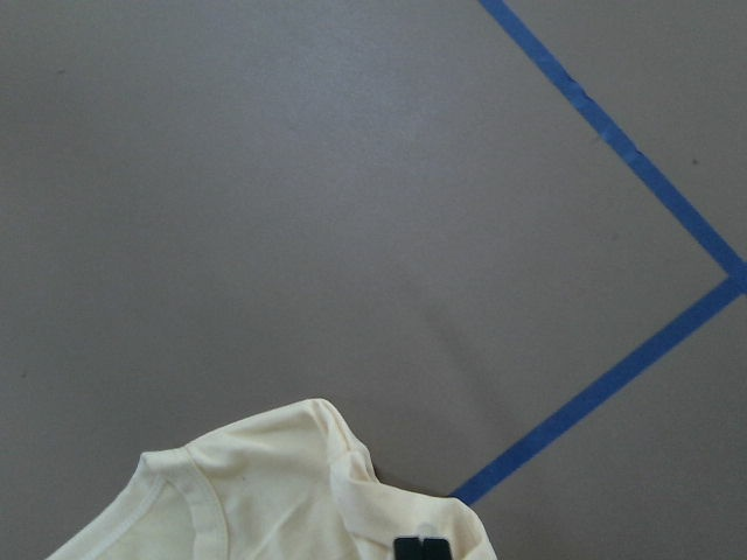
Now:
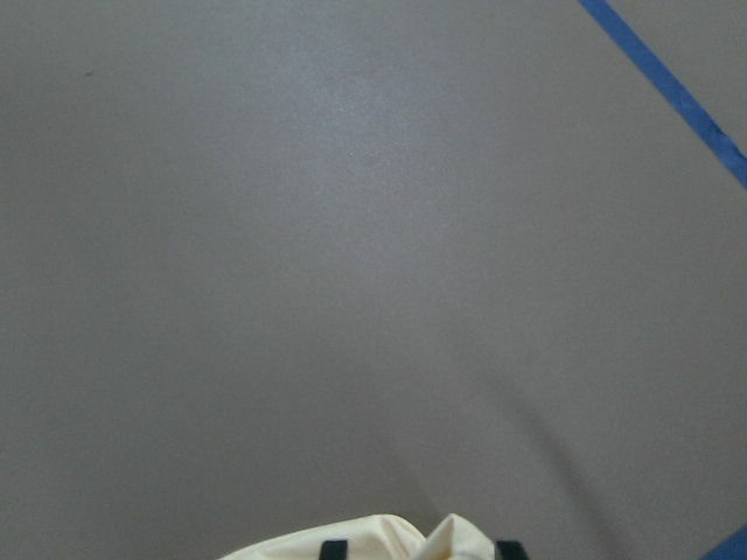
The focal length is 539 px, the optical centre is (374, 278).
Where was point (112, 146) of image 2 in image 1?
[86, 130]
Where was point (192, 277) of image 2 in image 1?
[157, 230]
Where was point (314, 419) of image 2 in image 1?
[259, 332]
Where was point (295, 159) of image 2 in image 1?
[232, 129]
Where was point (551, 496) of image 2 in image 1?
[440, 375]
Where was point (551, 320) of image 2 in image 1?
[437, 242]
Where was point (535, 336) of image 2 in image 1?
[425, 256]
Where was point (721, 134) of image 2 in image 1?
[572, 81]
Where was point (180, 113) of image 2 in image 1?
[137, 99]
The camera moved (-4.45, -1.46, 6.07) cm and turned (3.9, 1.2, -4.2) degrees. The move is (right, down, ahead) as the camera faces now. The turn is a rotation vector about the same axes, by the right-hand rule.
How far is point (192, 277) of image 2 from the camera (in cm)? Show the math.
Same point in image 1: (157, 230)
Lens distortion: small
Corrected for the turn = (157, 230) rotated by (-3.9, -1.2, 4.2) degrees = (148, 250)
Shift in x = 148 − 192 = -44 px
Pixels from centre = 148 − 374 = -226 px
Depth = (focal length × move right − pixels from centre × move ahead) ÷ shift = (539 × (-4.45) − (-226) × 6.07) ÷ (-44) = (-2398.55 − (-1371.82)) ÷ (-44) = -1026.73 ÷ (-44) = 23.3 cm
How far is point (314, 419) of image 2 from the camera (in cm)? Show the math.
Same point in image 1: (259, 332)
Lens distortion: small
Corrected for the turn = (259, 332) rotated by (-3.9, -1.2, 4.2) degrees = (241, 361)
Shift in x = 241 − 314 = -73 px
Pixels from centre = 241 − 374 = -133 px
Depth = (focal length × move right − pixels from centre × move ahead) ÷ shift = (539 × (-4.45) − (-133) × 6.07) ÷ (-73) = (-2398.55 − (-807.31)) ÷ (-73) = -1591.24 ÷ (-73) = 21.8 cm
